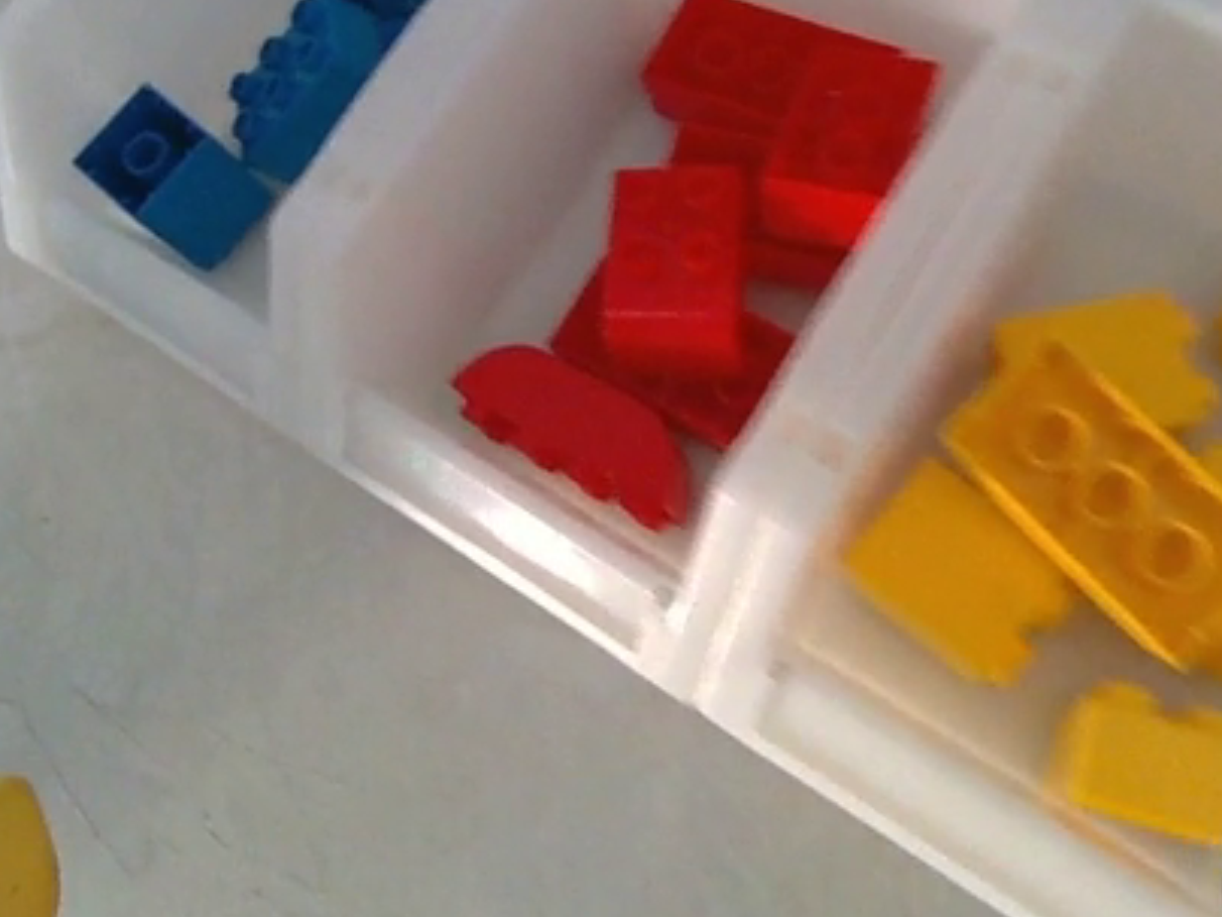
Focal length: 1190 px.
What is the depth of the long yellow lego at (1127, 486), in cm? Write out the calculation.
Real span ~ 3.4 cm
Opposite edges: (1057, 562), (1170, 440)
Apparent span = sqrt((1170 - 1057)**2 + (562 - 440)**2) = 166 px
Distance = focal length * real span / apparent span = 1190 * 3.4 / 166 = 24.4 cm
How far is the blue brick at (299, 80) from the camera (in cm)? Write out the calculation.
Real span ~ 5.4 cm
Opposite edges: (247, 159), (352, 4)
Apparent span = sqrt((352 - 247)**2 + (159 - 4)**2) = 187 px
Distance = focal length * real span / apparent span = 1190 * 5.4 / 187 = 34.4 cm
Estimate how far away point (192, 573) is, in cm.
33.5
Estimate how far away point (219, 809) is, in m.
0.31
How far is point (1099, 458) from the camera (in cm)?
24.0
